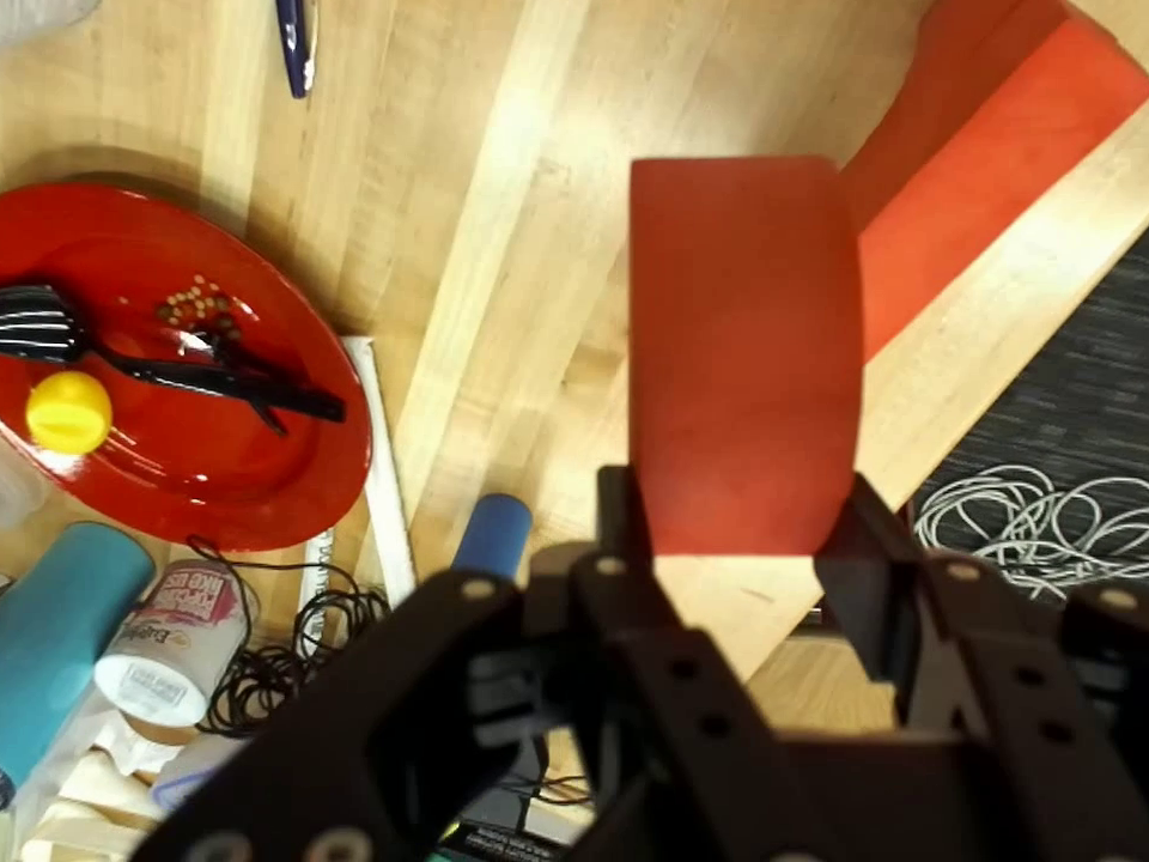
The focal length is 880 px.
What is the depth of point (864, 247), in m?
0.29
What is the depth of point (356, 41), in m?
0.39
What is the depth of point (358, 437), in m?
0.51
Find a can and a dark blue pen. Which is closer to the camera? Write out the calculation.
Can: at (160, 668), depth ≈ 58.3 cm
Dark blue pen: at (293, 55), depth ≈ 39.2 cm
Comparison: 39.2 < 58.3
Answer: dark blue pen
